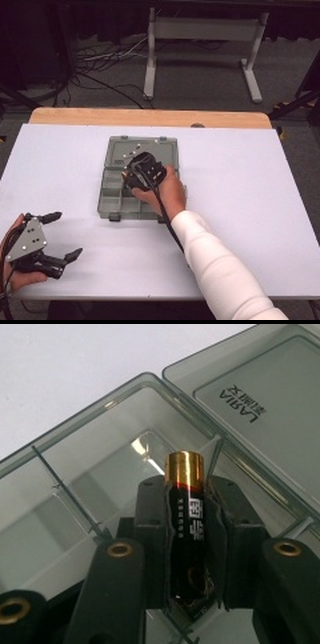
Of the black battery at pixel (x=188, y=524) and the spot at pixel (x=160, y=370), the one in front from the camera's view is the black battery at pixel (x=188, y=524).
Seen from the camera, of the spot at pixel (x=115, y=599) and the spot at pixel (x=92, y=335) the further one is the spot at pixel (x=92, y=335).
The picture puts the spot at pixel (x=195, y=342) at a depth of 0.212 m.
Comparing the spot at pixel (x=287, y=449) and the spot at pixel (x=271, y=506), the smaller distance from the camera belongs to the spot at pixel (x=271, y=506).
The spot at pixel (x=285, y=363) appears at a camera distance of 0.202 m.
The estimated distance from the black battery at pixel (x=188, y=524) to the spot at pixel (x=285, y=363) is 0.164 m.
